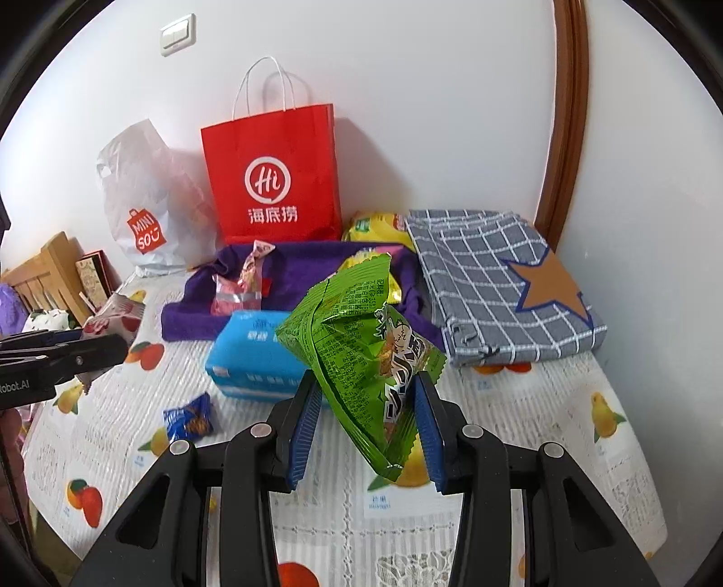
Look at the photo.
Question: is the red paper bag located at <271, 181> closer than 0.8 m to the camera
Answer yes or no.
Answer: yes

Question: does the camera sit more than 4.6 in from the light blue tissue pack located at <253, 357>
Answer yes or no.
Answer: yes

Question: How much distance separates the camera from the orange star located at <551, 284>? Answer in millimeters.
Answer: about 368 mm

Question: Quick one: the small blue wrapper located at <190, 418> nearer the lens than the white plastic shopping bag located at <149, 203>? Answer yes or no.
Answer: yes

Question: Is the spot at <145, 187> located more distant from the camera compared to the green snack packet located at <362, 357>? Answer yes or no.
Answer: yes

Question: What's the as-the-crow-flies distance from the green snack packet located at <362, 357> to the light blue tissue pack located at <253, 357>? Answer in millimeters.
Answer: about 182 mm

